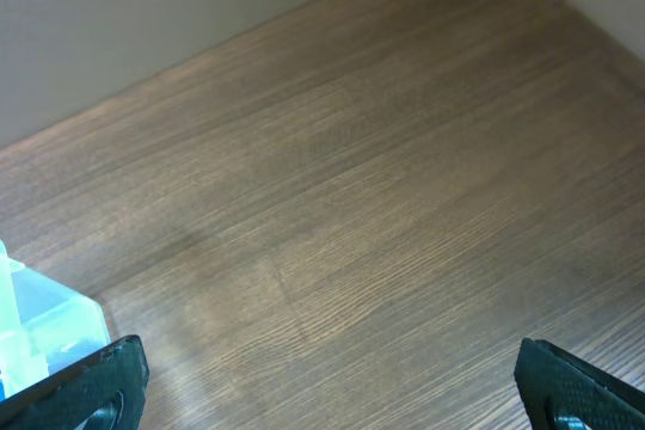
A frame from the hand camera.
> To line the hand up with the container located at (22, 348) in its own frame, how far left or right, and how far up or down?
7.4 inches left, then 3.8 inches down
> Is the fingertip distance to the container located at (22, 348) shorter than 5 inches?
no
